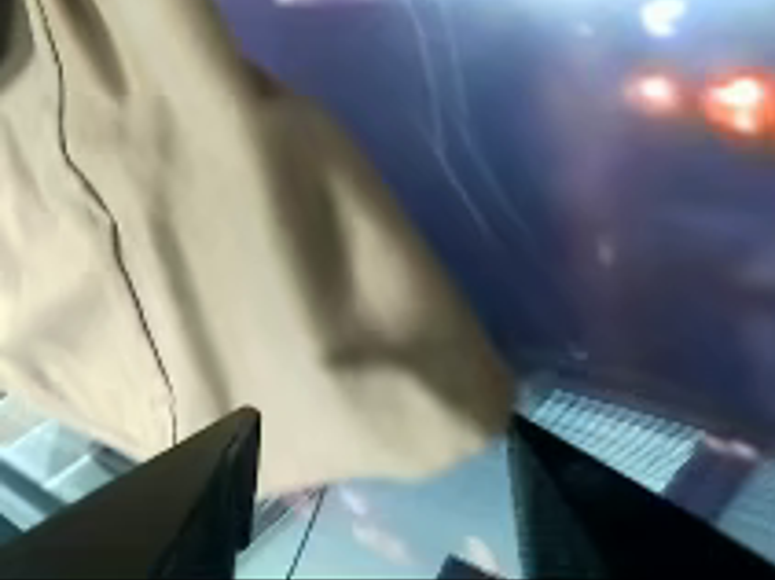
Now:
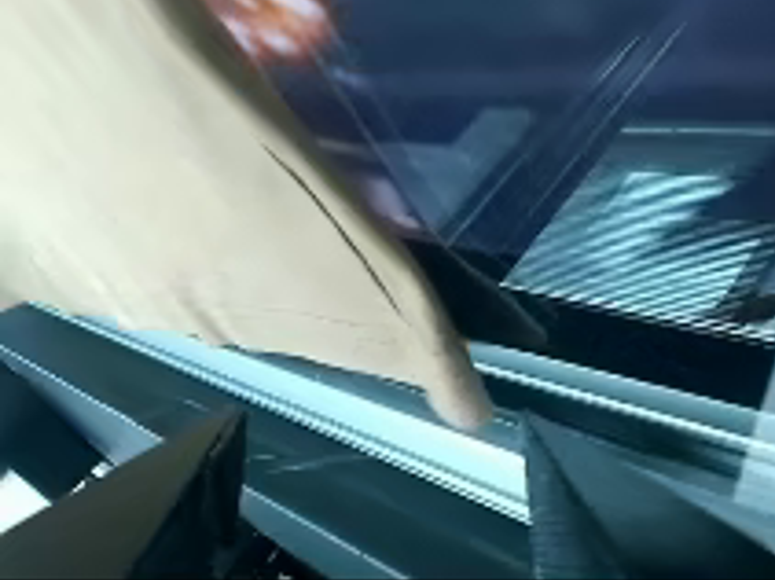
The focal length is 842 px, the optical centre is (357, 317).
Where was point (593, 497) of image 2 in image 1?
on the gripper
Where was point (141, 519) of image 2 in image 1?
on the gripper
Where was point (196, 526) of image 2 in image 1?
on the gripper
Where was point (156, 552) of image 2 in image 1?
on the gripper
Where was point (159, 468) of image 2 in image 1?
on the gripper
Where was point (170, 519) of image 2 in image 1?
on the gripper
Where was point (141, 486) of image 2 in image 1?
on the gripper
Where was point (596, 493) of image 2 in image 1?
on the gripper
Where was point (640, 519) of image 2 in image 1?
on the gripper
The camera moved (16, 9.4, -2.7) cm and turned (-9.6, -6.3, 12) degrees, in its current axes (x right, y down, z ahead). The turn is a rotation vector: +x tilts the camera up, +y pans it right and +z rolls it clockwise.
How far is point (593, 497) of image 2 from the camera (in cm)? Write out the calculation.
Match in image 1: it moves with the camera, so can't triangulate
Depth by eye ≈ 12.3 cm
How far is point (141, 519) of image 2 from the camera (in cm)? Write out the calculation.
Match in image 1: it moves with the camera, so can't triangulate
Depth by eye ≈ 11.6 cm
